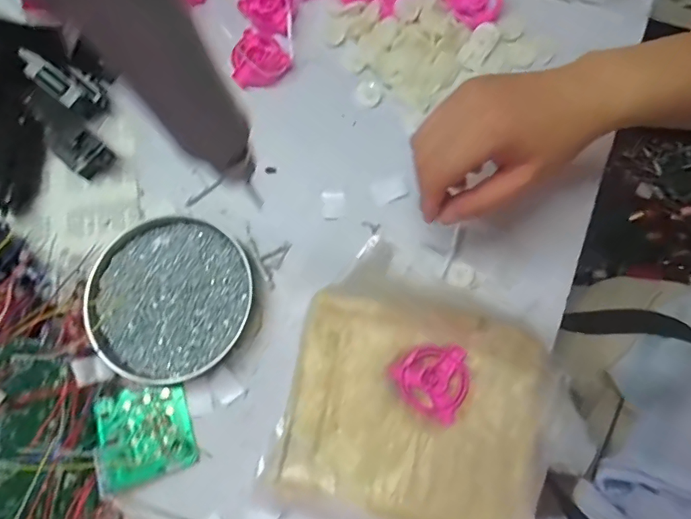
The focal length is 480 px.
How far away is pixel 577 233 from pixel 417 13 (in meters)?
0.241

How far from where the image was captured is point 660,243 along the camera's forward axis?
2.368 ft

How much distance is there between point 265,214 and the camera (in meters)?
0.425

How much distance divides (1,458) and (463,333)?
0.340m

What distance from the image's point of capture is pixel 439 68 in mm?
437

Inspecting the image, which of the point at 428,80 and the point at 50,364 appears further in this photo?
the point at 428,80

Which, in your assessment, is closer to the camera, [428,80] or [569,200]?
[569,200]

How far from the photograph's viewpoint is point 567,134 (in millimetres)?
294

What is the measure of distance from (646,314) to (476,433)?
0.658ft

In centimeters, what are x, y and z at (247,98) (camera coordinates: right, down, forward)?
(-9.3, -15.3, 45.4)

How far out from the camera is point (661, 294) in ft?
1.501

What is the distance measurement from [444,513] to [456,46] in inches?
15.33

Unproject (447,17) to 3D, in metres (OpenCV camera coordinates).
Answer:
(0.092, -0.218, 0.431)

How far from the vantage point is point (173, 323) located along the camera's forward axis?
39.7 centimetres

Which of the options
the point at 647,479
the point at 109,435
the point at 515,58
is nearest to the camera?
the point at 647,479

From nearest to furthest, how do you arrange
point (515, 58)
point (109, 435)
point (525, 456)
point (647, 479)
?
point (647, 479) → point (525, 456) → point (109, 435) → point (515, 58)

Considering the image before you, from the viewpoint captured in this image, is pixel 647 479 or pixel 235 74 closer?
pixel 647 479

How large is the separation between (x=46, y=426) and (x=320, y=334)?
21.6 centimetres

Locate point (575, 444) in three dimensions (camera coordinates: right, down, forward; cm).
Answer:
(16.1, 12.9, 33.4)

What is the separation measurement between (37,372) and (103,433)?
68 mm

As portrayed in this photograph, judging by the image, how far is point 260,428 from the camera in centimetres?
38.6

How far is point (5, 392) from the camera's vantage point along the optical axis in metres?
0.343

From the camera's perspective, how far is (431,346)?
36.3 cm
